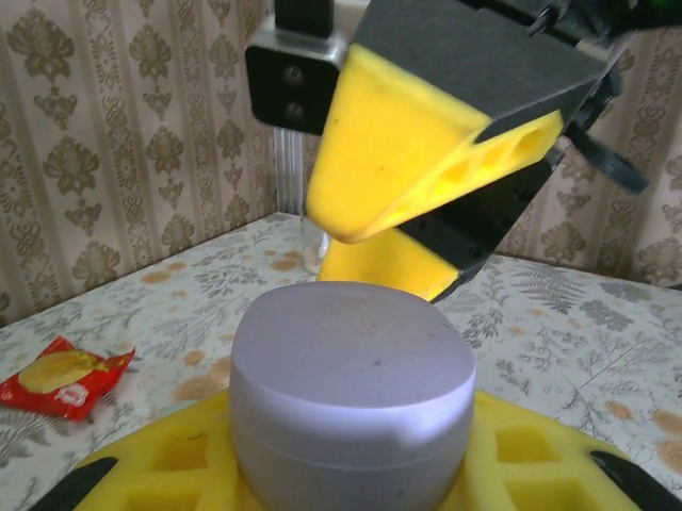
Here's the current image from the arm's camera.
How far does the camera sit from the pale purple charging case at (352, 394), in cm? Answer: ~5.1 cm.
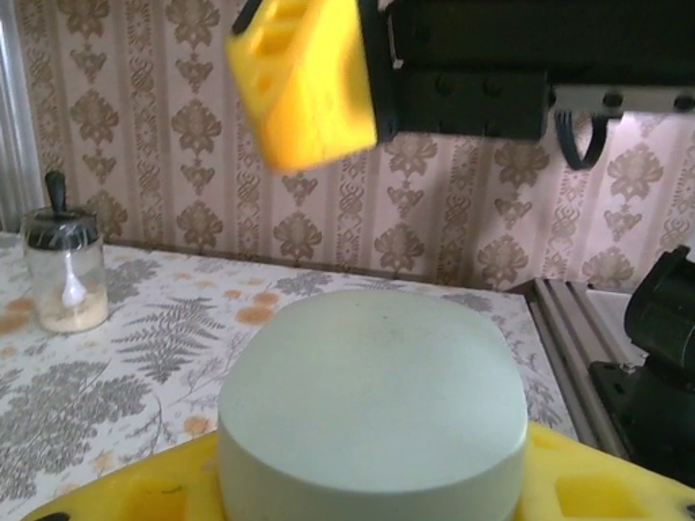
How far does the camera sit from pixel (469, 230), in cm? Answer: ~69.5 cm.
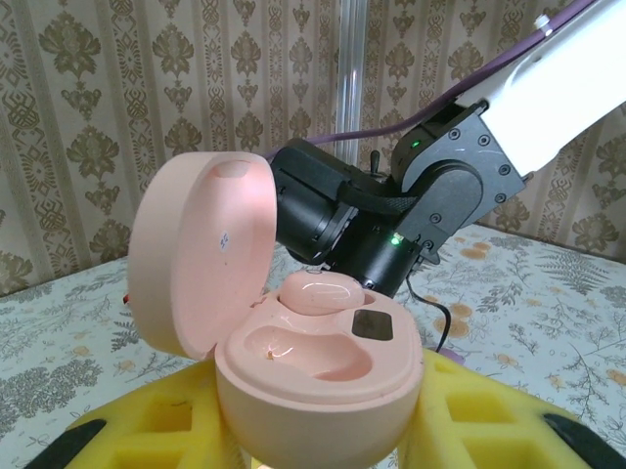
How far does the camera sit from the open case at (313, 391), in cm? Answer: ~5.7 cm.
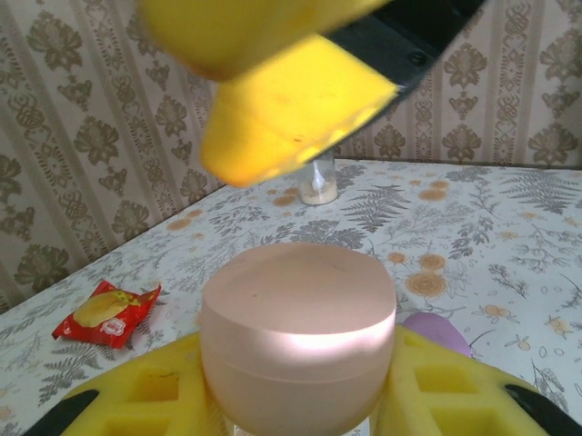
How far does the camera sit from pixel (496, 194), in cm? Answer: ~50.7 cm.
